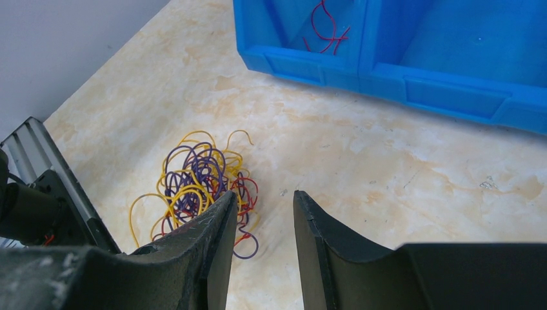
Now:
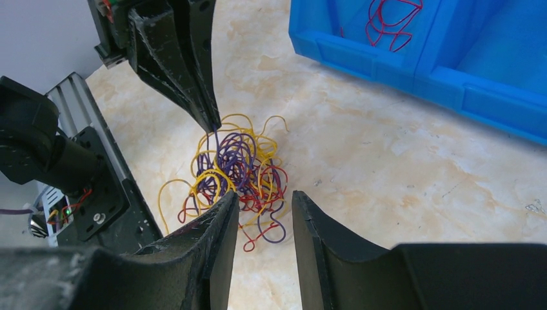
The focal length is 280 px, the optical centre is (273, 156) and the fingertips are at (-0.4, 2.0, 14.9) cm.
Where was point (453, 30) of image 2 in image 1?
[384, 28]
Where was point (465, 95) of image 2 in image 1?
[407, 87]
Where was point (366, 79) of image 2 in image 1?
[317, 85]
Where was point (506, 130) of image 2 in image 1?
[451, 115]
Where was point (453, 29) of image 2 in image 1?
[384, 27]
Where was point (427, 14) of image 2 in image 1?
[358, 15]
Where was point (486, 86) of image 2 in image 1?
[423, 76]
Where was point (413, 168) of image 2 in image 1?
[373, 163]
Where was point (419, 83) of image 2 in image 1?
[364, 81]
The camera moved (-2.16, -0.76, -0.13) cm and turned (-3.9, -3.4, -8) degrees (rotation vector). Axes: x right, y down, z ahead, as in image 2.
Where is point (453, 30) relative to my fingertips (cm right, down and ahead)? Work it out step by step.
Same point in image 1: (384, 28)
Lens distortion: small
Corrected for the turn = (384, 28) rotated by (3.9, 3.4, 8) degrees = (427, 19)
Parallax in x = 427 - 453 = -26 px
Pixels from centre = 427 - 273 = 154 px
Depth = (focal length · move right - pixels from centre · move ahead) / parallax = (280 · (-2.16) - 154 · (-0.13)) / (-26) = (-604.8 - (-20.02)) / (-26) = -584.78 / (-26) = 22.5 cm
Right of the camera ≈ 14.6 cm
Down from the camera ≈ -10.3 cm
From the fingertips = (right, down, depth) - fingertips = (14.6, -10.3, 22.5) - (-0.4, 2.0, 14.9) = (15.0, -12.3, 7.6) cm
Would the fingertips close on that exact spot? no
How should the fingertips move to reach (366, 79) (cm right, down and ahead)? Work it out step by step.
Same point in image 1: (317, 85)
Lens distortion: small
Corrected for the turn = (317, 85) rotated by (3.9, 3.4, 8) degrees = (346, 72)
Parallax in x = 346 - 366 = -20 px
Pixels from centre = 346 - 273 = 73 px
Depth = (focal length · move right - pixels from centre · move ahead) / parallax = (280 · (-2.16) - 73 · (-0.13)) / (-20) = (-604.8 - (-9.49)) / (-20) = -595.31 / (-20) = 29.8 cm
Right of the camera = (x - centre x) · depth / focal length = (366 - 273) · 29.8 / 280 = 9.9 cm
Down from the camera = (y - centre y) · depth / focal length = (79 - 156) · 29.8 / 280 = -8.2 cm
From the fingertips = (right, down, depth) - fingertips = (9.9, -8.2, 29.8) - (-0.4, 2.0, 14.9) = (10.3, -10.2, 14.9) cm
Would the fingertips close on that exact spot? no
